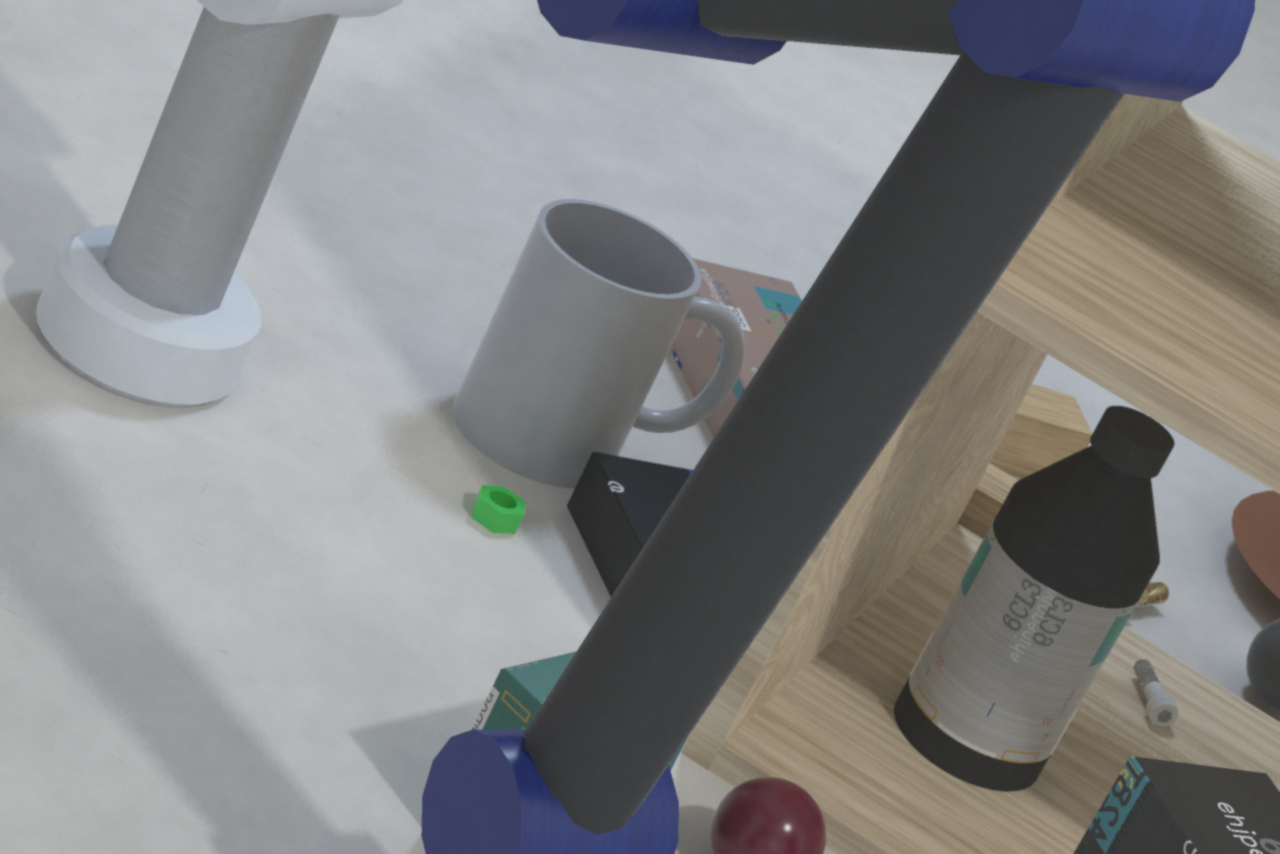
The nut at (498,509) to the bolt at (1155,695), how far in metres?
Answer: 0.3
Please tell me the depth of the bottle at (1039,609) as seen from the camera. Give it in metres.
Answer: 1.4
Find the depth of pixel (1069,494). Give it in metres.
Answer: 1.4
What distance separates the bolt at (1155,695) from the camera in metres?
Answer: 1.6
camera distance: pixel (1152,70) less than the mug at (587,344)? Yes or no?
Answer: Yes
is pixel (612,192) behind pixel (789,733) depth-wise
Yes or no?
Answer: Yes
camera to the nut at (498,509) distance pls
Give it in metres.
Answer: 1.5
Guess how far pixel (98,312) is from the lens. Give it in metres.
Answer: 1.5
